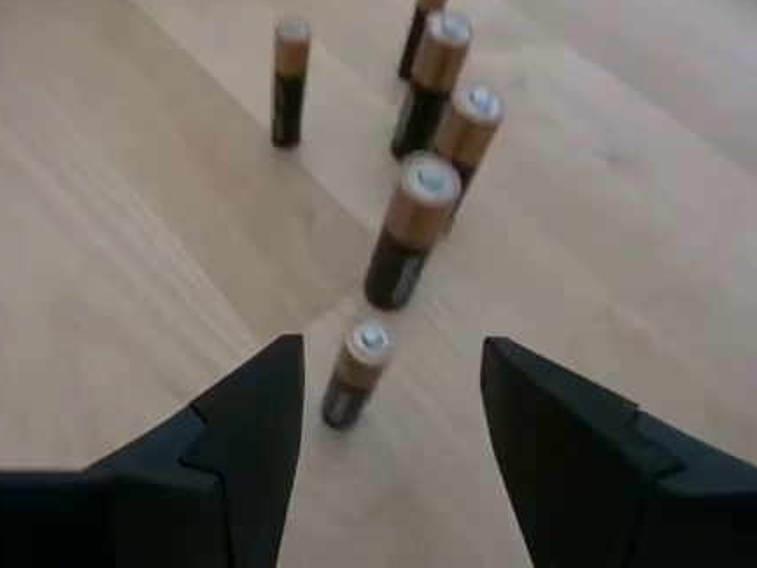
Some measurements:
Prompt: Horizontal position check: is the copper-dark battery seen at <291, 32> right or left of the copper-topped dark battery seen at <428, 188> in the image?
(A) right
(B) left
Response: B

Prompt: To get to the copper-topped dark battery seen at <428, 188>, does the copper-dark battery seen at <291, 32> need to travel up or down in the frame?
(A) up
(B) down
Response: B

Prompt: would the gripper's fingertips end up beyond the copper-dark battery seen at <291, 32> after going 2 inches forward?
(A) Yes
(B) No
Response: B

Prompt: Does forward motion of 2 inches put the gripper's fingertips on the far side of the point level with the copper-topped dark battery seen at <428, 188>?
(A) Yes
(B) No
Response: A

